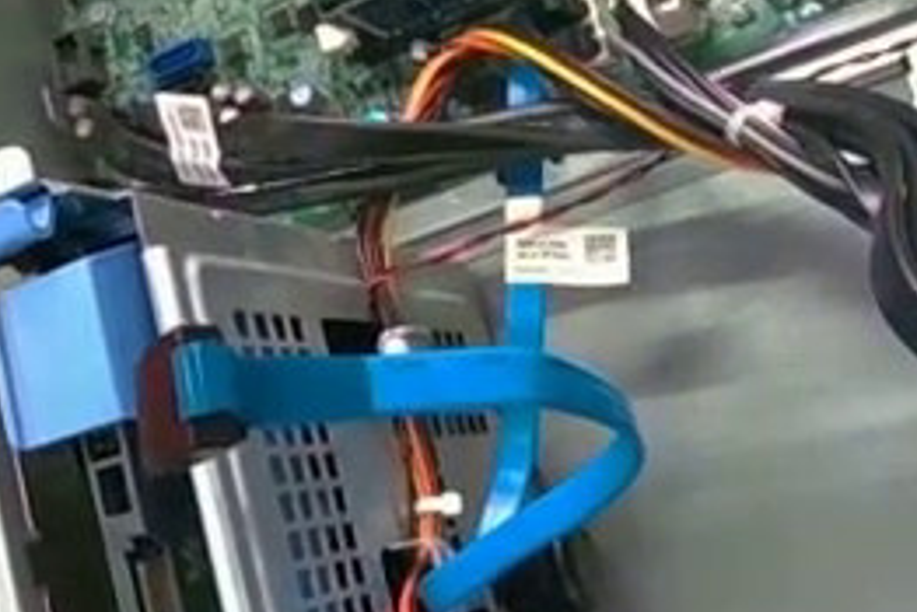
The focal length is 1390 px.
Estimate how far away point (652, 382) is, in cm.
33.7
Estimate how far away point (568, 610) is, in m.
0.308
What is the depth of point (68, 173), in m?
0.388
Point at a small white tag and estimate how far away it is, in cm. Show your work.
Pixel: (547, 253)
Edge pixels: (505, 257), (628, 257)
Size in pixels = 628 − 505 = 123 px
Actual size ≈ 2.5 cm
Distance = focal length × actual size ÷ size in pixels = 1390 × 2.5 ÷ 123 = 28.3 cm
